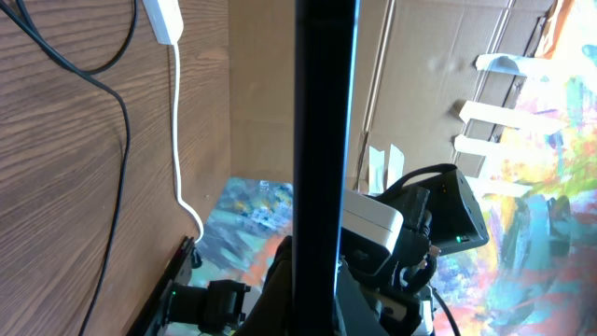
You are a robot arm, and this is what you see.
### What's the depth to the phone located at (326,121)?
It's about 51 mm away.

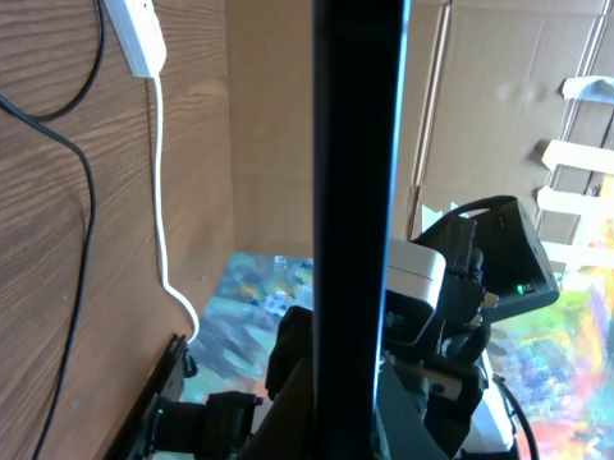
### What's the depth to the phone located at (356,192)?
It's about 49 mm away.

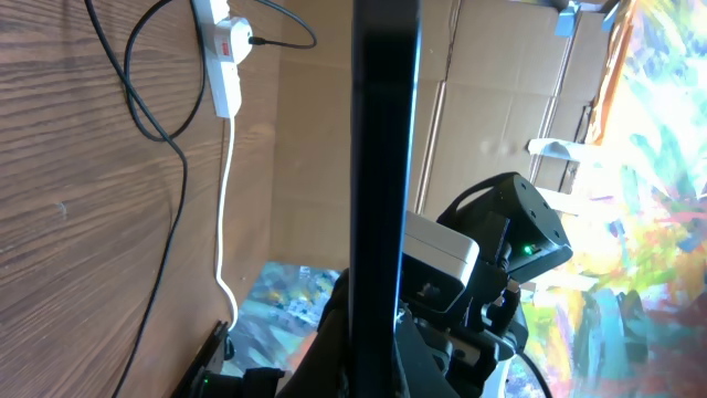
### What's the depth to the phone located at (386,166)?
It's about 56 mm away.

